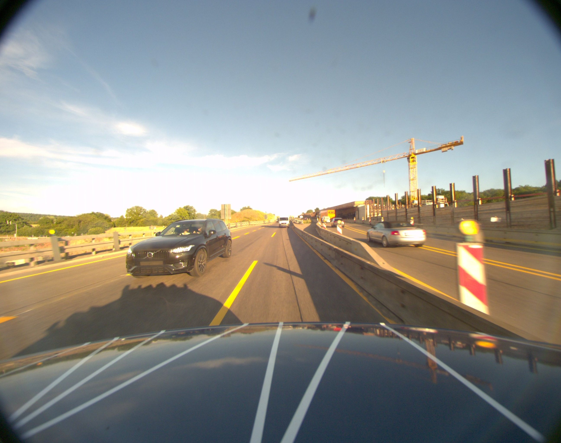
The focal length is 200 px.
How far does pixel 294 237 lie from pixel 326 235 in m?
4.32

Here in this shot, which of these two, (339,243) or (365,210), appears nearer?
(339,243)

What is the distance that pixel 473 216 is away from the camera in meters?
23.1

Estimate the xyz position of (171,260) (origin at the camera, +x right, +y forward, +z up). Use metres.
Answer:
(-2.89, 5.15, -0.96)

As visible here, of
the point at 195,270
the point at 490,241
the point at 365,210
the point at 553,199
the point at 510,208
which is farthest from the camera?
the point at 365,210

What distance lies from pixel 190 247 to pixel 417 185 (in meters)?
89.6

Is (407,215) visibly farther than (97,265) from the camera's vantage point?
Yes

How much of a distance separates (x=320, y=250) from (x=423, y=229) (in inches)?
181

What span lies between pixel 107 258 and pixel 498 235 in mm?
21481

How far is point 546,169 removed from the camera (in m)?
16.6

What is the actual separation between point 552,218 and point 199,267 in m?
27.0

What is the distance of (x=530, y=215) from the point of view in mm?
17812

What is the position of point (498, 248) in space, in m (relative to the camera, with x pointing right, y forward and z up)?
(10.61, 9.63, -1.23)

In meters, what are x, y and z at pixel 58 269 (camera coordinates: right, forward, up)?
(-9.36, 8.25, -1.91)

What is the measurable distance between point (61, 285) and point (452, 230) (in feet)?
70.0

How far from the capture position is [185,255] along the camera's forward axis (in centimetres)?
539

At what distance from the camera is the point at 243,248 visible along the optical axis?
1261cm

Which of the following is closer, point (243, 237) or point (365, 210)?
point (243, 237)

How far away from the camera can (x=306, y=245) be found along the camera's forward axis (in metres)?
12.9

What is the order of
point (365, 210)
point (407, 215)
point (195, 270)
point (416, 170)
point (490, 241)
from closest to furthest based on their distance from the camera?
point (195, 270), point (490, 241), point (407, 215), point (365, 210), point (416, 170)

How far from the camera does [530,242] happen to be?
9373 millimetres

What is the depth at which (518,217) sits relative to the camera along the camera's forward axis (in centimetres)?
1862

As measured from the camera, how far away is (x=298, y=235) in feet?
69.1
